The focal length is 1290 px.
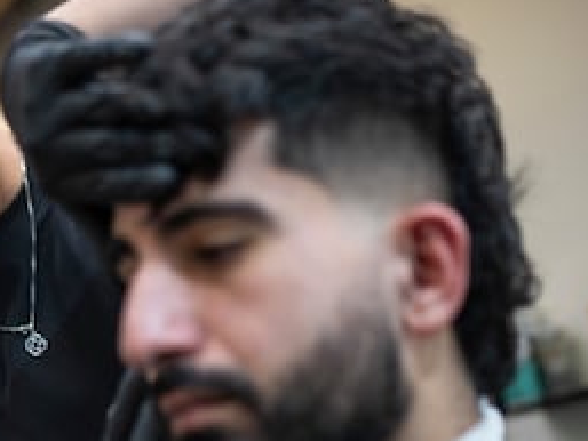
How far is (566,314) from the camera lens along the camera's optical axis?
363cm

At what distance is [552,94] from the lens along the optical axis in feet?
11.8

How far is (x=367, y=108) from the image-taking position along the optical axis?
0.99m

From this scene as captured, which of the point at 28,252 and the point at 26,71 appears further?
the point at 28,252

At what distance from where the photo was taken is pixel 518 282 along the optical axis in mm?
1150

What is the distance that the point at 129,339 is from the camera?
94 cm

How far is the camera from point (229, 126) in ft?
3.11

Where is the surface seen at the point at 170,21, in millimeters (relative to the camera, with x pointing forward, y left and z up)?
(1048, 100, 160)

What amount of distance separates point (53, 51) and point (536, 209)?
2592mm

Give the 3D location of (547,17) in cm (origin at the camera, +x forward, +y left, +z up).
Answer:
(361, -67, 54)

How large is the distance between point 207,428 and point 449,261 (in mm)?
229

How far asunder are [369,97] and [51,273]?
2.10 ft

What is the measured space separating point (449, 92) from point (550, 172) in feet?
8.45

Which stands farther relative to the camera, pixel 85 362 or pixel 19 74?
pixel 85 362

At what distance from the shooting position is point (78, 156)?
0.94 meters

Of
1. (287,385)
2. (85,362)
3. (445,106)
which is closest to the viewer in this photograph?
(287,385)

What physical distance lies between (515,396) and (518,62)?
92 cm

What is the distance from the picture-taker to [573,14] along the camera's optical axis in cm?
355

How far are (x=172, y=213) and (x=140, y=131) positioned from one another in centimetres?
7

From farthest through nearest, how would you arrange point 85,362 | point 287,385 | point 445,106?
point 85,362, point 445,106, point 287,385

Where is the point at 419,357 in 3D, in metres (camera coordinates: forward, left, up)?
(1.00, -0.10, -0.11)

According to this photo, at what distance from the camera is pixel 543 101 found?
362cm

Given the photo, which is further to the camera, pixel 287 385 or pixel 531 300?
pixel 531 300
